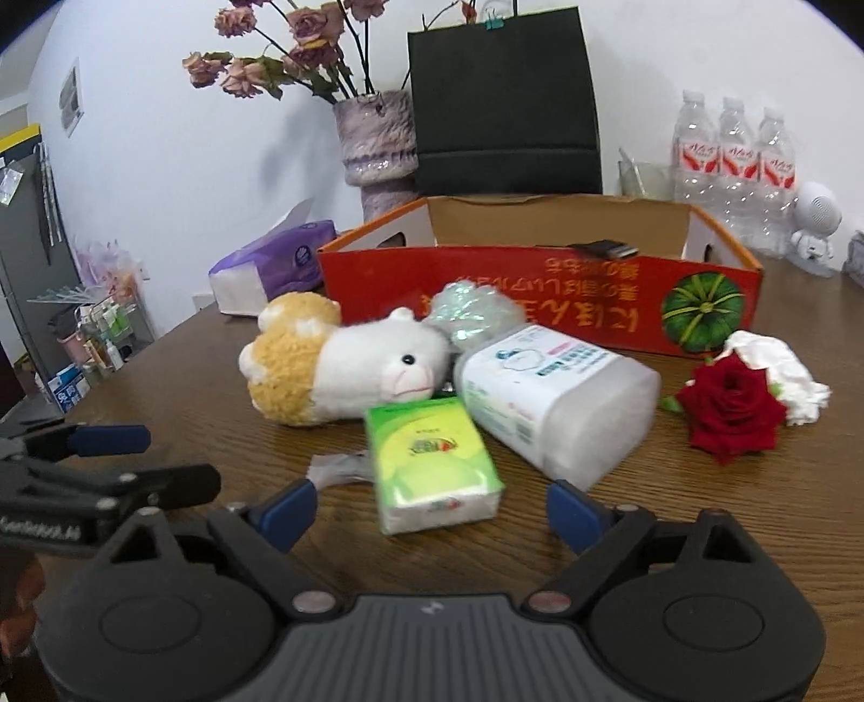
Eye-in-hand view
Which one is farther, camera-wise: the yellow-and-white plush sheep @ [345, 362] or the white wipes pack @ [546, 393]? The yellow-and-white plush sheep.
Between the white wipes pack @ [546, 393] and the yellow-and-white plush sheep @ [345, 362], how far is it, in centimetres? 10.6 cm.
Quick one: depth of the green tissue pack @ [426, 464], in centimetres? 16.4 cm.
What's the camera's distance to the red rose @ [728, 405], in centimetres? 15.3 cm.
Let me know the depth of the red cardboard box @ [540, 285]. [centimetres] 24.7 cm.
